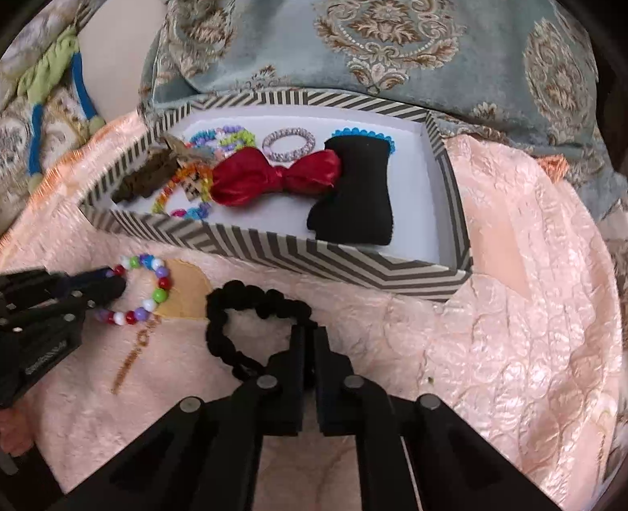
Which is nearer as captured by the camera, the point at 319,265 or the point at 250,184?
the point at 319,265

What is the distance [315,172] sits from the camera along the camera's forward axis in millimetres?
167

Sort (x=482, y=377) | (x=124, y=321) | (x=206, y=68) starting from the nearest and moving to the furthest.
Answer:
(x=482, y=377)
(x=124, y=321)
(x=206, y=68)

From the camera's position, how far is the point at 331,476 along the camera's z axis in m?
0.076

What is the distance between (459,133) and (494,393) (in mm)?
273

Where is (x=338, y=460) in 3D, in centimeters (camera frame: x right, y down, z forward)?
(1.2, 9.1, 8.2)

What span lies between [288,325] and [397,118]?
0.260 meters

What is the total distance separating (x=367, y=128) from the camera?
0.839 feet

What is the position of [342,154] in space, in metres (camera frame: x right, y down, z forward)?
(0.022, -0.078, 0.177)

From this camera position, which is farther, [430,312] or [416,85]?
[416,85]

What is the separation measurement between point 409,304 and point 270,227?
104mm

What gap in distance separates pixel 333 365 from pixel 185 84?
50.0 cm

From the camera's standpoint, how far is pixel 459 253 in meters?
0.126

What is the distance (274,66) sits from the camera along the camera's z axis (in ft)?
0.964

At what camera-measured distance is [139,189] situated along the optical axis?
19.1cm

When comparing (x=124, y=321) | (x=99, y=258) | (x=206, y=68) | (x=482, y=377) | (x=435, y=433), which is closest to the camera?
(x=435, y=433)

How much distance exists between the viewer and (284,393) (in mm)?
71

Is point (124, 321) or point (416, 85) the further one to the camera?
point (416, 85)

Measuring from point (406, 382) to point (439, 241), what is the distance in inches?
3.97

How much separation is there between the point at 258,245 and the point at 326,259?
37 mm

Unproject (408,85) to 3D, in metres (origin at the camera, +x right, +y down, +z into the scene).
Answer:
(0.130, -0.233, 0.260)

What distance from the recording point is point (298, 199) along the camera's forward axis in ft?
0.604

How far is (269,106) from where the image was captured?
275 millimetres
